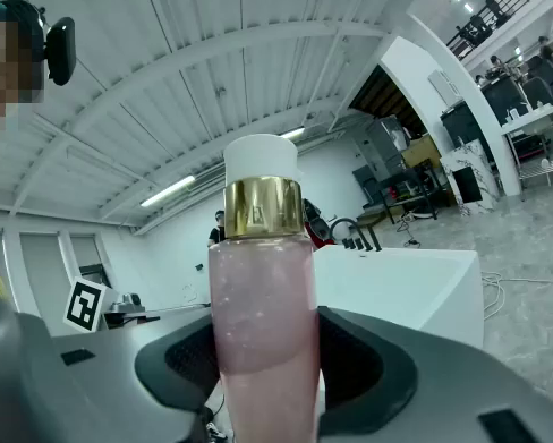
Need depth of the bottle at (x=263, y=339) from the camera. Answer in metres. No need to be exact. Roughly 0.05 metres.
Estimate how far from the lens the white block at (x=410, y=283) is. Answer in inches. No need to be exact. The camera is 22 inches from the white block at (x=410, y=283).
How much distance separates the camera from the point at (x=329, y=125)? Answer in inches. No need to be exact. Estimated at 156 inches.
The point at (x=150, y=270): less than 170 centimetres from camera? Nope
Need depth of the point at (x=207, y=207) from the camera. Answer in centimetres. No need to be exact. It's roughly 404 centimetres from the lens.
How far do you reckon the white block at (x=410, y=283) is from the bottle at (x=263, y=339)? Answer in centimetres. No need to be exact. Estimated: 76 centimetres.
